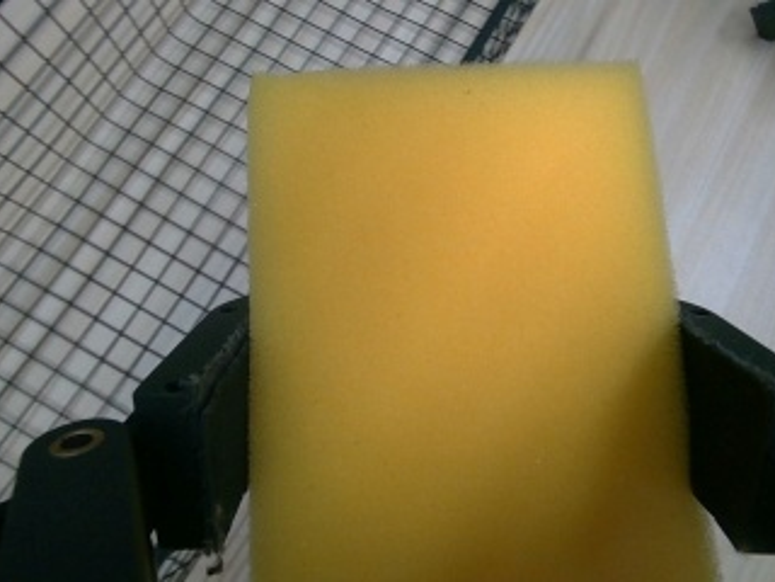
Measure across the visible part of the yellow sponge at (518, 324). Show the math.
Actual span ≈ 6.6 cm
Endpoints: (253, 326), (674, 323)
Span in pixels = √((674 - 253)² + (326 - 323)²) = 421 px
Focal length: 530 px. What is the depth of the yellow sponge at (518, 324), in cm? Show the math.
Depth = focal length × actual span / span in pixels = 530 × 6.6 / 421 = 8.3 cm
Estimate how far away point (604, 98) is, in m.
0.085
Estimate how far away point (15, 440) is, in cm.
21.3
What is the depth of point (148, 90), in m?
0.246
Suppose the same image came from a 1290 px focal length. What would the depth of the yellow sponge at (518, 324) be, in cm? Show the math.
Depth = focal length × actual span / span in pixels = 1290 × 6.6 / 421 = 20.2 cm
